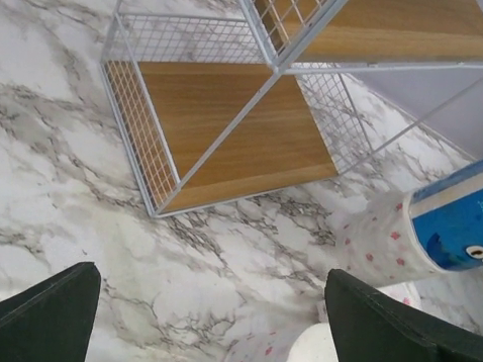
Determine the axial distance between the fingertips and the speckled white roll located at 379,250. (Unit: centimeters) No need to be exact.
about 21 cm
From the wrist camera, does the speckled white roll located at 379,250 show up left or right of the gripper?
right
